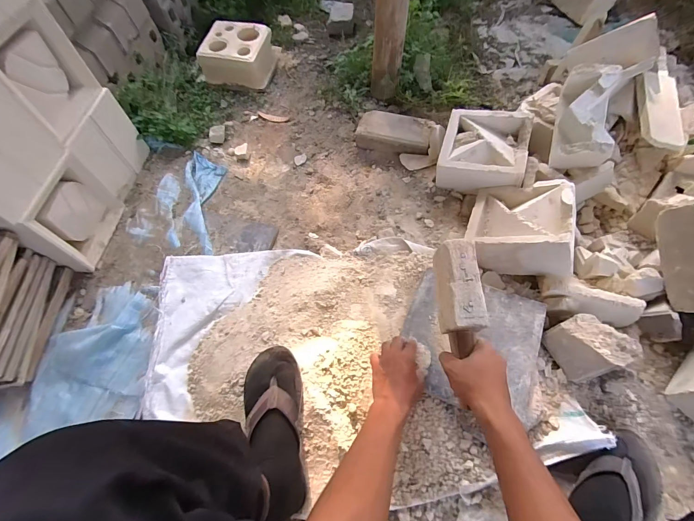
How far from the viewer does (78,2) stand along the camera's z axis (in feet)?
2.81

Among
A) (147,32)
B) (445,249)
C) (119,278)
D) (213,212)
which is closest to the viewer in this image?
(445,249)

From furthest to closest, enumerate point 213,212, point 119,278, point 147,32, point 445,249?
point 147,32 > point 213,212 > point 119,278 > point 445,249

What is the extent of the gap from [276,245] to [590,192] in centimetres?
77.3

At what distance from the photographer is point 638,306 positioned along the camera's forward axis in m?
0.63

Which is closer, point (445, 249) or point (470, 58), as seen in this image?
point (445, 249)

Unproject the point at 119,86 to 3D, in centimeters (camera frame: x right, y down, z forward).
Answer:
(-64.0, -48.9, 94.5)

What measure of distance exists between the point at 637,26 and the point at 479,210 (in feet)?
1.95

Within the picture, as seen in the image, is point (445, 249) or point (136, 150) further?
point (136, 150)

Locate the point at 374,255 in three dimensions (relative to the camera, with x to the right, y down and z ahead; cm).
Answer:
(6.5, -1.1, 78.8)

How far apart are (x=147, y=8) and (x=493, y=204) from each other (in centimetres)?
124.7

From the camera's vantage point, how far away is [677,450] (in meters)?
0.59

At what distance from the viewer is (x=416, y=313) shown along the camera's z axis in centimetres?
67.0

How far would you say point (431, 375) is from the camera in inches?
23.99

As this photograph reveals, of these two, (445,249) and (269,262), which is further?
(269,262)

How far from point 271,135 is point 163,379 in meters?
0.76

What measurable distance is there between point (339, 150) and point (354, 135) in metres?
0.06

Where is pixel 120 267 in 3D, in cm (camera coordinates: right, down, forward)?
(-55.4, 1.6, 82.3)

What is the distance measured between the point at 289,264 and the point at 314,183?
272 mm

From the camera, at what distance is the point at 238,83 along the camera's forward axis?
3.892 feet

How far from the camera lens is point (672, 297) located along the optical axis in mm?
667

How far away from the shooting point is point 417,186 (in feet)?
2.98

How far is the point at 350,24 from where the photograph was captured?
132.2 centimetres
